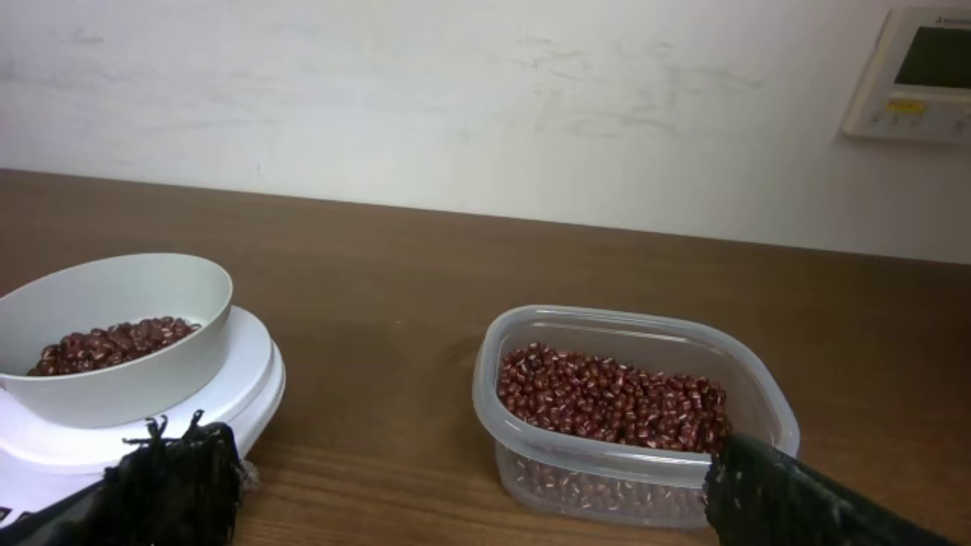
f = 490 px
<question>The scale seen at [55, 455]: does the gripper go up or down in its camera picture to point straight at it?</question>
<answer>down</answer>
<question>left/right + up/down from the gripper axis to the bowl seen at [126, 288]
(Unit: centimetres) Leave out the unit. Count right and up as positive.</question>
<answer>(-23.0, -6.9)</answer>
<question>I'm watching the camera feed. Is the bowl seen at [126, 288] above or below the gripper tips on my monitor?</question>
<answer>above</answer>
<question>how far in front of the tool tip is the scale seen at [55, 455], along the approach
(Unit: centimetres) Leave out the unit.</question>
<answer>11.0</answer>
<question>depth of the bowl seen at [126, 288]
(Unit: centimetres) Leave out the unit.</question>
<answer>31.4</answer>
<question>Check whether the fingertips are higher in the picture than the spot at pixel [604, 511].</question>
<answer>yes</answer>
